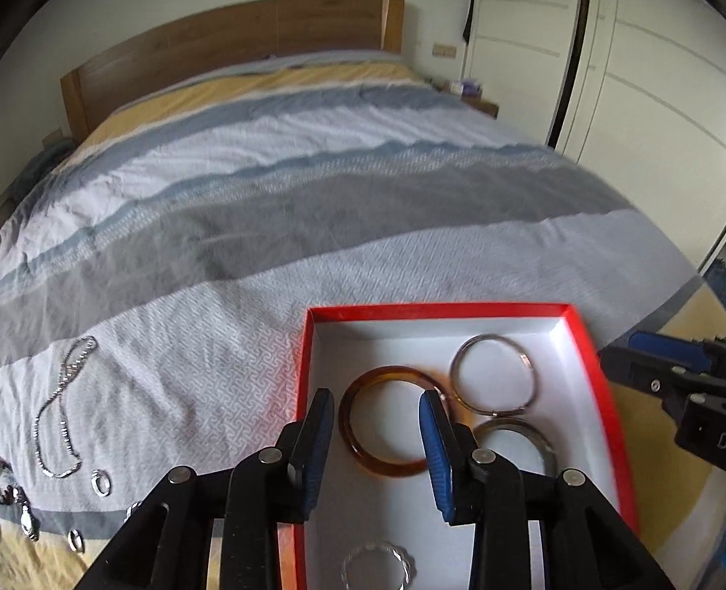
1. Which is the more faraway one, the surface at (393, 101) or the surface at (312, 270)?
The surface at (393, 101).
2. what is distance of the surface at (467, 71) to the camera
1515 millimetres.
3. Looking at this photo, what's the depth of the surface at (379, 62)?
1078 millimetres.
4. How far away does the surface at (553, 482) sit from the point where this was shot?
56 millimetres.
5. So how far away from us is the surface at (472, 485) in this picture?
61 millimetres.
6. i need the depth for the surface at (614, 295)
259 millimetres.
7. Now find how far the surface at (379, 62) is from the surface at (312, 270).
1306 millimetres.
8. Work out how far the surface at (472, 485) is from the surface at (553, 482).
22 millimetres.
